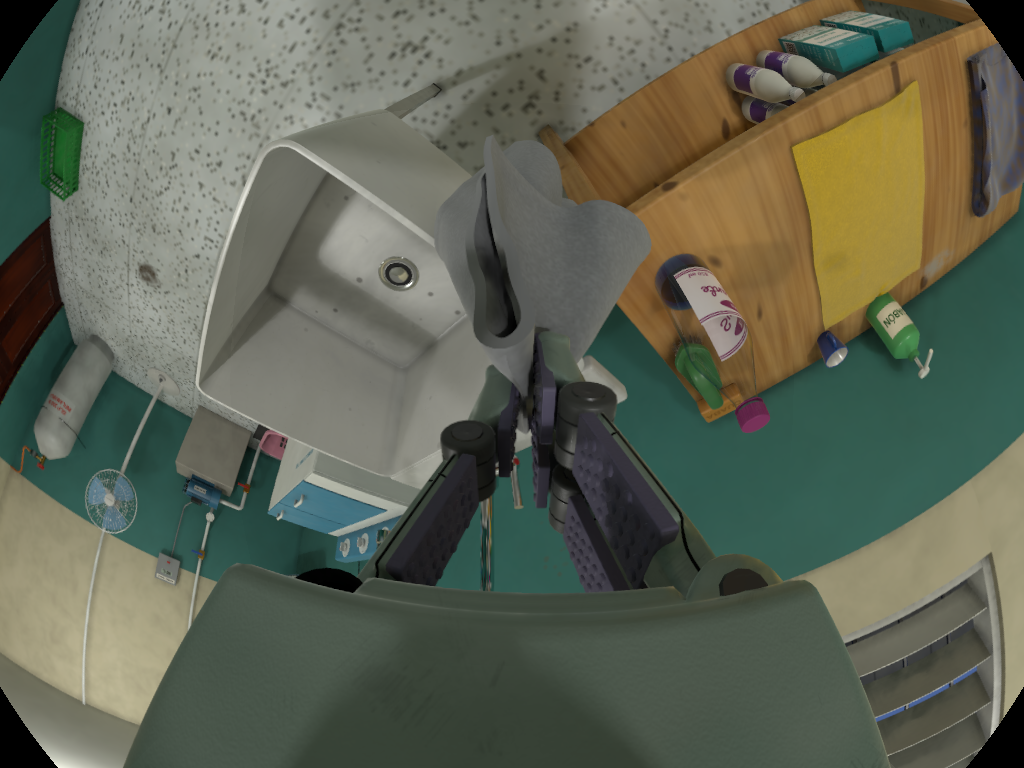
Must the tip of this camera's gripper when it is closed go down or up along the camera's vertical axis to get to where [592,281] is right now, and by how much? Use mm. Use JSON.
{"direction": "up", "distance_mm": 60}

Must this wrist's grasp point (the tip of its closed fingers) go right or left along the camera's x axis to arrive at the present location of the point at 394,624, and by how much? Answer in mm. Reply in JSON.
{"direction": "left", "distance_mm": 18}

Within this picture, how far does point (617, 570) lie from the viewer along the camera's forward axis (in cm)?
6.9

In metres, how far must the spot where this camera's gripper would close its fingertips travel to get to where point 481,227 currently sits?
0.087

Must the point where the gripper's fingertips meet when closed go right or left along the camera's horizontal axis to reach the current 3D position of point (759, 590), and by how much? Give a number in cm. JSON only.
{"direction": "right", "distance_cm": 2.7}

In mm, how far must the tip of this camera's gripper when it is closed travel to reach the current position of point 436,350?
762

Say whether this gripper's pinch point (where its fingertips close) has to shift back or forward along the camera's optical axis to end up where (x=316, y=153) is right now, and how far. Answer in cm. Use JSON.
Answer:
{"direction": "forward", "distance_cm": 12.2}

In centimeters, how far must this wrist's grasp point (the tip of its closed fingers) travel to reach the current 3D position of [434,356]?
75.6

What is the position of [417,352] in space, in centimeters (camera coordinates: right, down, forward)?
(-24.6, -8.2, 90.8)

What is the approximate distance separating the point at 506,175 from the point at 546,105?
3.264ft

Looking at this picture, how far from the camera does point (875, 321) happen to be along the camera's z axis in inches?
17.29

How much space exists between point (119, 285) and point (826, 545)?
3.032 metres

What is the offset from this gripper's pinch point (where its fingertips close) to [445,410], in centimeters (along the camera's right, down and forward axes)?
(-14.1, 4.7, 59.0)

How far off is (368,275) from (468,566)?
917 millimetres

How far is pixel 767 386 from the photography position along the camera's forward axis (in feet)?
2.134

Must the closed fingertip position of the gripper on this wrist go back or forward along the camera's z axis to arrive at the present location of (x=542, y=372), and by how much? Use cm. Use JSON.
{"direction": "back", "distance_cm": 2.9}

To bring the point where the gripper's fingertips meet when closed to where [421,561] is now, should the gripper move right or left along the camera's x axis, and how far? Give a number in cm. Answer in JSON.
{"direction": "left", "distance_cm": 2.3}

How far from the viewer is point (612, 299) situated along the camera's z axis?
0.615 feet

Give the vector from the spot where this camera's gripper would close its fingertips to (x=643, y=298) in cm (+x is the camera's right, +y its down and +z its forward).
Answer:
(18.1, -12.8, 34.5)

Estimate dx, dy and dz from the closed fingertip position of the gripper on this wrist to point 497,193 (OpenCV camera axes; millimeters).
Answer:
(-12, -96, 20)
